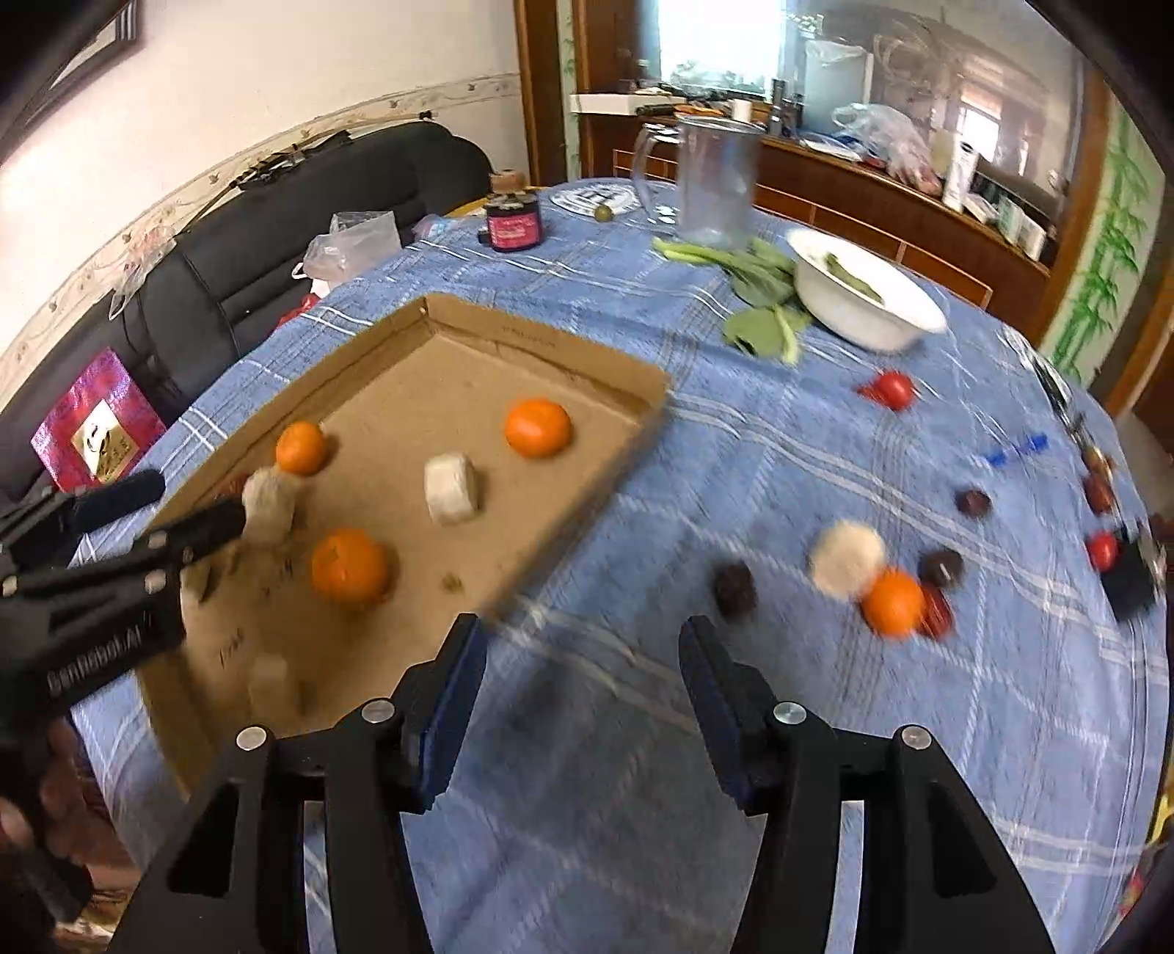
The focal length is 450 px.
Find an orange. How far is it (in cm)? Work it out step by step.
Position in the image: (536, 425)
Endpoints: (505, 428), (571, 428)
Size in the image = 571 − 505 = 66 px
Physical size ≈ 3.4 cm
Distance from the camera = focal length × physical size ÷ size in the image = 450 × 3.4 ÷ 66 = 23.2 cm
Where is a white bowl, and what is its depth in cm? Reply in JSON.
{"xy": [886, 329], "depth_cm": 26.5}
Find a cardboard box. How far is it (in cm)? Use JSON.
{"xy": [430, 382], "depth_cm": 28.5}
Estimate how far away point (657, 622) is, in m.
0.186
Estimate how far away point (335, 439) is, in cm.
25.8
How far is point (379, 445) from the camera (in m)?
0.252
